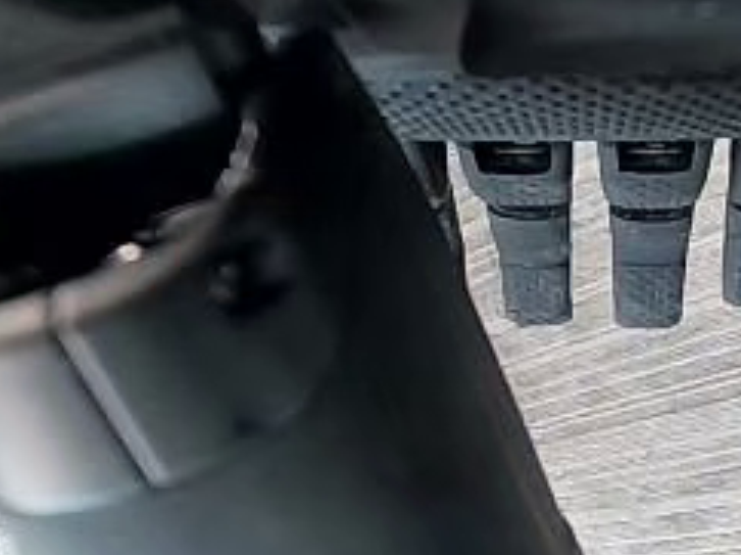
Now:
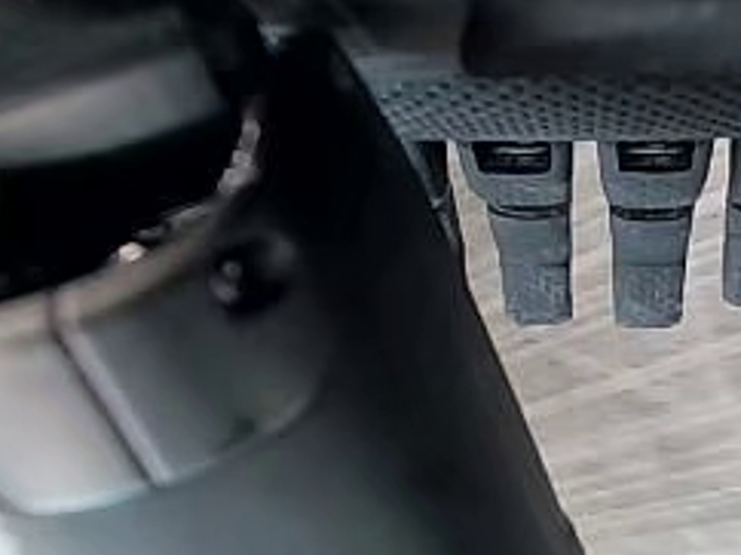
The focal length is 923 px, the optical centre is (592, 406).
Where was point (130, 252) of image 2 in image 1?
on the gripper
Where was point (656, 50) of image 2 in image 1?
on the gripper
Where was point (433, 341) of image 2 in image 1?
on the gripper
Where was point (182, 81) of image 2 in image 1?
on the gripper
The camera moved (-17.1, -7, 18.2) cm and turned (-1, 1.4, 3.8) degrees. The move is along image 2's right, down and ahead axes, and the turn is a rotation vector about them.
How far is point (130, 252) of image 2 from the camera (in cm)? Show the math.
In image 1: it moves with the camera, so can't triangulate
Depth by eye ≈ 4.6 cm
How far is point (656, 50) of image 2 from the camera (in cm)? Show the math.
In image 1: it moves with the camera, so can't triangulate
Depth by eye ≈ 6.4 cm
